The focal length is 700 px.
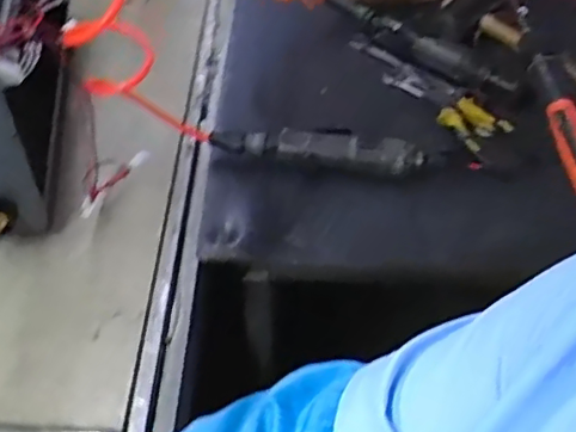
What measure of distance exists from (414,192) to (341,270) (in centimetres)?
10.8

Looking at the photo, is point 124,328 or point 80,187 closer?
point 124,328

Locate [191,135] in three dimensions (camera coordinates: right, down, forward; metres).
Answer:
(-0.106, -0.089, 0.771)

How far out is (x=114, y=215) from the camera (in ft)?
2.517

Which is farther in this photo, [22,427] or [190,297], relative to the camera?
[190,297]

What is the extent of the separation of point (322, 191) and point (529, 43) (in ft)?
0.998

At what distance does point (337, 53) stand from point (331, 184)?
22.8 centimetres

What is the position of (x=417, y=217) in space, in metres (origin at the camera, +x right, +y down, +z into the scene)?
(0.129, 0.002, 0.710)

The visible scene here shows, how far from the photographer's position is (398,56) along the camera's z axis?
876 mm

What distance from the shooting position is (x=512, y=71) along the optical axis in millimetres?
808

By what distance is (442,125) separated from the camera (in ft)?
2.626

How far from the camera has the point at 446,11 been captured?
879mm

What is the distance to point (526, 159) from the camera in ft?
2.447

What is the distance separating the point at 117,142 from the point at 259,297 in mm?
231

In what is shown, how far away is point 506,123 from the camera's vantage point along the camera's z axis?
771 mm

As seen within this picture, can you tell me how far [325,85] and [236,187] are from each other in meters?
0.196

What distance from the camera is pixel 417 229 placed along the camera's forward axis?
707mm

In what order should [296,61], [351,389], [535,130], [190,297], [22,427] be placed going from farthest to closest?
[296,61]
[535,130]
[190,297]
[22,427]
[351,389]

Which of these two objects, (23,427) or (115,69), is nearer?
(23,427)

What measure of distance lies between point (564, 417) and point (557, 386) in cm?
1.1

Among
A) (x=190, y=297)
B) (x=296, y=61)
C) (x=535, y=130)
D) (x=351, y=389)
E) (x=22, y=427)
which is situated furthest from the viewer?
(x=296, y=61)

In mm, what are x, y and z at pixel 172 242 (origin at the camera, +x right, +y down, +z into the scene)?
(-118, 28, 715)

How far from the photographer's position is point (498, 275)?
73.7 cm
